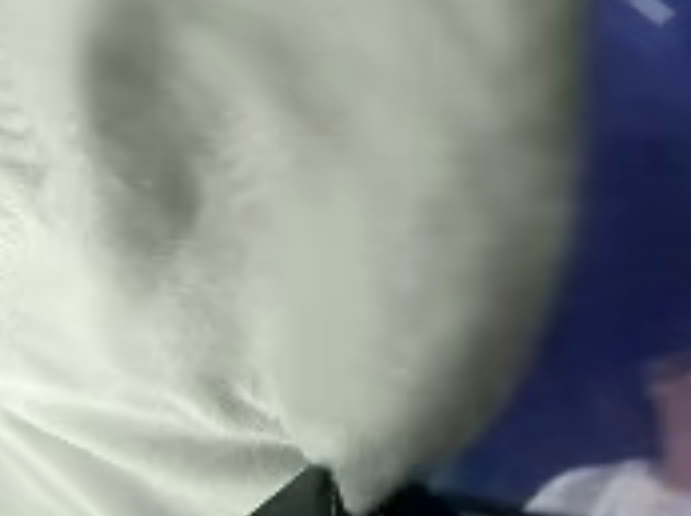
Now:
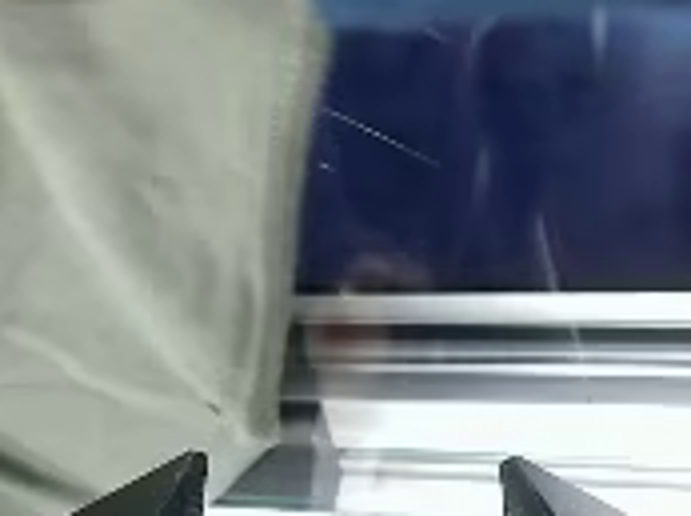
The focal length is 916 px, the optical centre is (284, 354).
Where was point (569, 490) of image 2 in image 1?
on the gripper
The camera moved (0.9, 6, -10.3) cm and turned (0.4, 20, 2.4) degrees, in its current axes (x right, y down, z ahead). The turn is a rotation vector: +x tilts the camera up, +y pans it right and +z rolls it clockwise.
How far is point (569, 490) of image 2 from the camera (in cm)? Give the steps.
In image 1: it moves with the camera, so can't triangulate
Depth by eye ≈ 15.5 cm
